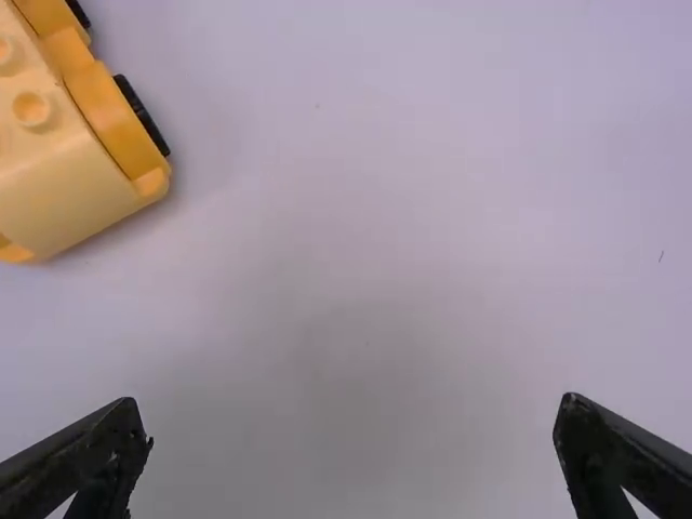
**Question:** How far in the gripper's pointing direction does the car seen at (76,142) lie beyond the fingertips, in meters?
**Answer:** 0.040 meters

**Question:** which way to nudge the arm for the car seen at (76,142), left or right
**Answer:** Left

